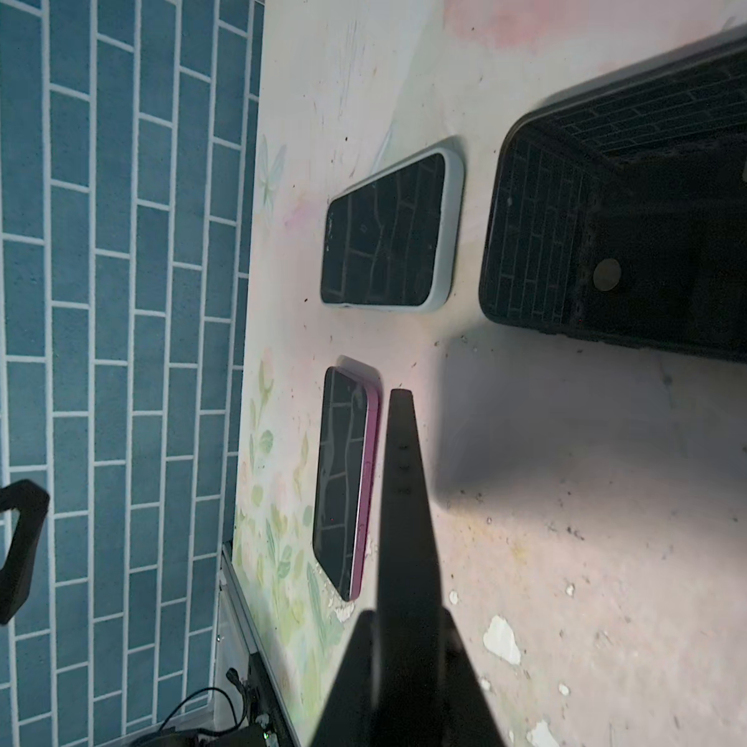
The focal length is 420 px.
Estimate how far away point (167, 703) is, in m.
0.67
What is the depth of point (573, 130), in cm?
14.5
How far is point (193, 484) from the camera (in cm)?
62.0
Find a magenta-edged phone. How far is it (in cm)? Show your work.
Position in the image: (350, 395)
Edges: (336, 589), (353, 373)
Span in pixels = √((353 − 336)² + (589 − 373)²) = 217 px
Physical span ≈ 14.7 cm
Depth = focal length × physical span ÷ span in pixels = 420 × 14.7 ÷ 217 = 28.5 cm
